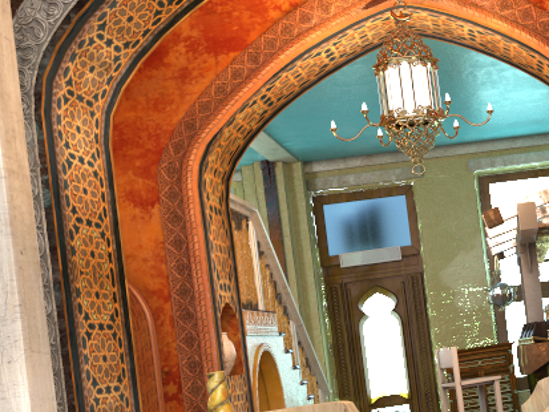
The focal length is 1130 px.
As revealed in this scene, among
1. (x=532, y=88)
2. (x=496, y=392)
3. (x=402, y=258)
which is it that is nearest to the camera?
(x=496, y=392)

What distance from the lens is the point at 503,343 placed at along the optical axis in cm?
1679

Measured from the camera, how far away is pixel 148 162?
10557 mm

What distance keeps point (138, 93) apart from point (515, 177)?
8527 millimetres

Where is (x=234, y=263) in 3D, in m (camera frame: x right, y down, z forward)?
(-0.34, 0.55, 11.40)

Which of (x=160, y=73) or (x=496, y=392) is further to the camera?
(x=496, y=392)

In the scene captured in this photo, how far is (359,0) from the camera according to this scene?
10.3 meters

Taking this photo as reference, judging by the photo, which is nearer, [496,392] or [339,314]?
[496,392]

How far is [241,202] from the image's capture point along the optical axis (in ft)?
39.8

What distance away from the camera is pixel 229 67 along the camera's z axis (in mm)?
10514

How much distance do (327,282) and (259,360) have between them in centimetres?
588

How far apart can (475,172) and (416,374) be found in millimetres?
3252

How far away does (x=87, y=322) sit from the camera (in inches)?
295

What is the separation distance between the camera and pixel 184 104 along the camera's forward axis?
10.6m

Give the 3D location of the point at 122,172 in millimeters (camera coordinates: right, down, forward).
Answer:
(-1185, -268, 10587)

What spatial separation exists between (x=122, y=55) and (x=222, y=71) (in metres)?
2.41

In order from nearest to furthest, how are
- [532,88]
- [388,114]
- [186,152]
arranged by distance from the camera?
[388,114]
[186,152]
[532,88]

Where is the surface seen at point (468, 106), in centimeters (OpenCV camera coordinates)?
(242, -133, 1517)

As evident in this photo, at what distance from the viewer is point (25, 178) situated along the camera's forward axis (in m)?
5.26

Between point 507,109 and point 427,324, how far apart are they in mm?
3955

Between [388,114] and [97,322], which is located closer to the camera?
[97,322]

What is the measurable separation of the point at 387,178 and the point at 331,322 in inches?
92.2

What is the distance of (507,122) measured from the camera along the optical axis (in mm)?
16462
